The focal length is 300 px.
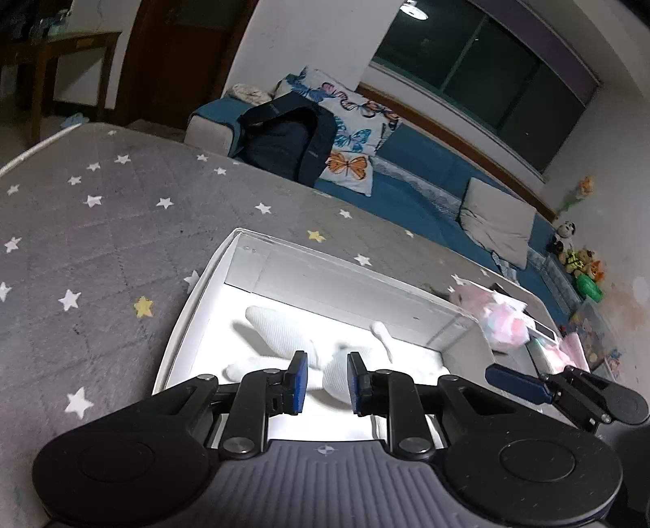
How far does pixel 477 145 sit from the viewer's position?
6.868 feet

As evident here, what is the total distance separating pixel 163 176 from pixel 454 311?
426mm

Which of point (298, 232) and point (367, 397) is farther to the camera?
point (298, 232)

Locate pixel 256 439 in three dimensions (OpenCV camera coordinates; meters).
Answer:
(-0.017, 0.036, 0.063)

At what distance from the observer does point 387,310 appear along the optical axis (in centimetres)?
30.6

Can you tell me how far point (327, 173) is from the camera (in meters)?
1.36

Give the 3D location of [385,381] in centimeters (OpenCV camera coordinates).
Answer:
(2.2, 3.5, 10.6)

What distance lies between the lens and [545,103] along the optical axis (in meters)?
1.88

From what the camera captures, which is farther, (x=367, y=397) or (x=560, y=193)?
(x=560, y=193)

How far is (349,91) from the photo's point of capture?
141.4 centimetres

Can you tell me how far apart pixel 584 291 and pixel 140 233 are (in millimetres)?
2347

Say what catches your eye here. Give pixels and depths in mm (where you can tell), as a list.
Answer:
- white open-topped box [325, 253]
- pink plastic bag [504, 320]: 375 mm
- dark backpack [284, 142]: 1110 mm
- white plush rabbit [280, 329]: 237 mm

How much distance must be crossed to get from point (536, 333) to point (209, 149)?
3.889ft

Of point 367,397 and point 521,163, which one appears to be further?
point 521,163

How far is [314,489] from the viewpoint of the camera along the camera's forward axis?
1.87 inches

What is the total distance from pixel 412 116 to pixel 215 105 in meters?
1.41

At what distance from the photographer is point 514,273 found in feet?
5.54

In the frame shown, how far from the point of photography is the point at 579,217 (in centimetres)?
183.0
